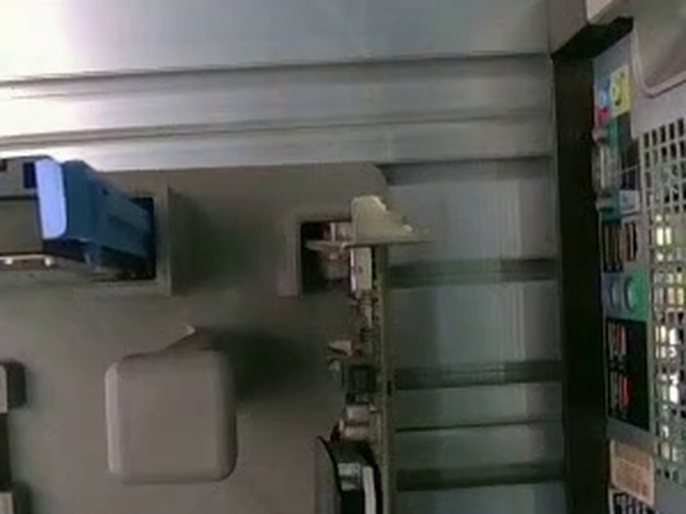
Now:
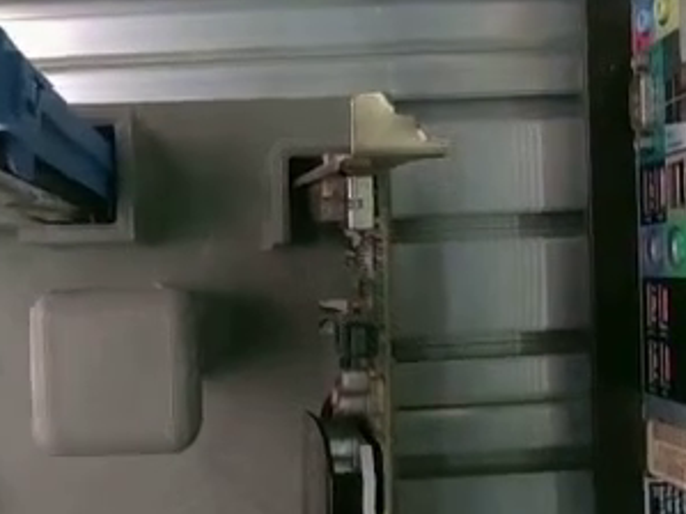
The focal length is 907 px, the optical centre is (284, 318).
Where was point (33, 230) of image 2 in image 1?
[85, 286]
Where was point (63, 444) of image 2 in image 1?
[131, 476]
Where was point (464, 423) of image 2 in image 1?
[454, 442]
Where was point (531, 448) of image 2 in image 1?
[512, 463]
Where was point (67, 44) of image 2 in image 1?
[107, 118]
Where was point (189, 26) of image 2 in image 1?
[212, 101]
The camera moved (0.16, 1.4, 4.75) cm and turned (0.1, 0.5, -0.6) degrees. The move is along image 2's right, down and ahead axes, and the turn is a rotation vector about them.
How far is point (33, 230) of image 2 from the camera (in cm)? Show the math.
Same point in image 1: (85, 286)
Lens distortion: small
Corrected for the turn = (85, 286) rotated by (-0.1, -0.5, 0.6) degrees = (77, 285)
Parallax in y = 285 - 230 = 55 px
Pixels from centre = 285 - 318 = -33 px
Depth = (focal length * move down - pixels from centre * move ahead) / parallax = (907 * 1.4 - (-33) * 4.75) / 55 = (1269.8 - (-156.75)) / 55 = 1426.55 / 55 = 25.9 cm
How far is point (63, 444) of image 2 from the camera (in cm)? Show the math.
Same point in image 1: (131, 476)
Lens distortion: small
Corrected for the turn = (131, 476) rotated by (-0.1, -0.5, 0.6) degrees = (121, 476)
Parallax in x = 121 - 63 = 58 px
Pixels from centre = 121 - 284 = -163 px
Depth = (focal length * move right - pixels from centre * move ahead) / parallax = (907 * 0.16 - (-163) * 4.75) / 58 = (145.12 - (-774.25)) / 58 = 919.37 / 58 = 15.9 cm
